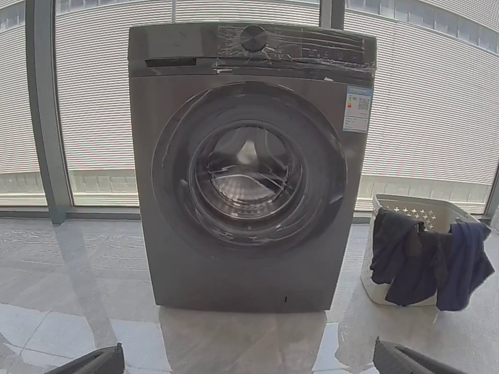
Which would less easily pass through a narrow gap, the black garment at pixel (410, 254) or the dark grey washing machine at pixel (248, 120)?
Answer:
the dark grey washing machine
If the camera turned away from the navy blue garment at pixel (471, 268) by mistake, from which edge of the view would the navy blue garment at pixel (471, 268) leave, left or right?
Answer:
right
If a report wrongly lists one of the black garment at pixel (410, 254) or the dark grey washing machine at pixel (248, 120) as the larger, which one does it list?
Answer:
the black garment
Which way should the beige laundry basket at pixel (434, 213) slide to reach the nearer side edge of the photo, right or left?
Answer:
right
